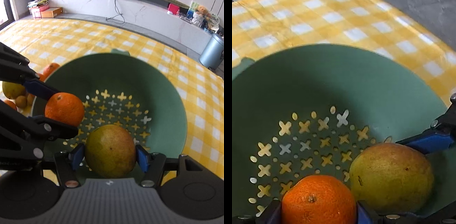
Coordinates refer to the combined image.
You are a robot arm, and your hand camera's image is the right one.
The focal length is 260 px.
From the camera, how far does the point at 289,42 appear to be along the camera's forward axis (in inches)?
14.30

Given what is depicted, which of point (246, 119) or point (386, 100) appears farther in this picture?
point (386, 100)

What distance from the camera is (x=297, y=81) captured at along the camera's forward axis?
0.822 feet

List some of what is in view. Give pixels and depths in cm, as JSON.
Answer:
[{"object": "pear", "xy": [391, 179], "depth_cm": 17.5}, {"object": "green perforated colander", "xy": [320, 76], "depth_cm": 25.6}]

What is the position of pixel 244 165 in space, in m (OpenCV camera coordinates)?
(-0.089, 0.046, 0.216)

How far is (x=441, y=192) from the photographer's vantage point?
18.8 centimetres

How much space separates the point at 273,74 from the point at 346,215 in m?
0.149

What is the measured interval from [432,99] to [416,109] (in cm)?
2.1

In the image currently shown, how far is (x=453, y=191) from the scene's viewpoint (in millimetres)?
177

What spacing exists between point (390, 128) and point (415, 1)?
145.0cm

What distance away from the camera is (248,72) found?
0.206 metres

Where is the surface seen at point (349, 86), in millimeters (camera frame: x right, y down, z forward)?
(6, -26, 268)

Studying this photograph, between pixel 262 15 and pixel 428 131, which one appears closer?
pixel 428 131

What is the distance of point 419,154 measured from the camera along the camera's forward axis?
0.189m

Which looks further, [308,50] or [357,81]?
[357,81]

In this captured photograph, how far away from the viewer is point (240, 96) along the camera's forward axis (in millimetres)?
206

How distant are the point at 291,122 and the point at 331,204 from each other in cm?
15.5

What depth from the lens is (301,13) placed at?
41.8 cm
